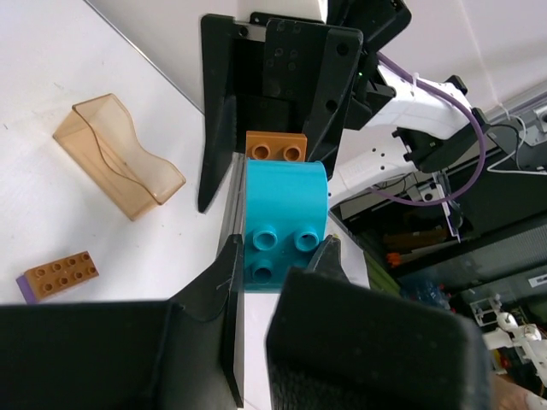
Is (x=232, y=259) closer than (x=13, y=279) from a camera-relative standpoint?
Yes

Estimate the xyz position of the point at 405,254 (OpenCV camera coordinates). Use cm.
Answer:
(170.6, 59.6, 432.5)

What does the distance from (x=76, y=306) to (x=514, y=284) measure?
17.095 feet

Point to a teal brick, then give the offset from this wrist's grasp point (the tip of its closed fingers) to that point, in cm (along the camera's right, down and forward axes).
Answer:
[284, 218], offset (1.0, -1.3, -2.1)

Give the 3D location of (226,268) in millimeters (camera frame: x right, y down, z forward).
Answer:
(-14, 19, 103)

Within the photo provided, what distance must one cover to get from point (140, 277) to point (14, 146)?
0.708 ft

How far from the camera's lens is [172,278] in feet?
1.604

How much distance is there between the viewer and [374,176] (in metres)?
0.556

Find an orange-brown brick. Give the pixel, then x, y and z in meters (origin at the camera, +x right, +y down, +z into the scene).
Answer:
(276,147), at (0.002, -0.032, 0.175)

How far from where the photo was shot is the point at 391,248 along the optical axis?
438.8cm

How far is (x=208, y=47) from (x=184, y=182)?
316 millimetres

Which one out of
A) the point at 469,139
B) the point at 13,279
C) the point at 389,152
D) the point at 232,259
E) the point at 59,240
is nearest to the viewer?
the point at 232,259

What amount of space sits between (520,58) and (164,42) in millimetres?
771

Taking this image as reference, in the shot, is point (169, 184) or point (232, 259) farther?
point (169, 184)

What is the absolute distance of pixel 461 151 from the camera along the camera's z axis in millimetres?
498

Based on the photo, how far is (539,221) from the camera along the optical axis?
362.7 cm

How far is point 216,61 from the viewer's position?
0.691 ft

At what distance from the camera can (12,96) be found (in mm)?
416

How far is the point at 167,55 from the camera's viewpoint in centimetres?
74.0
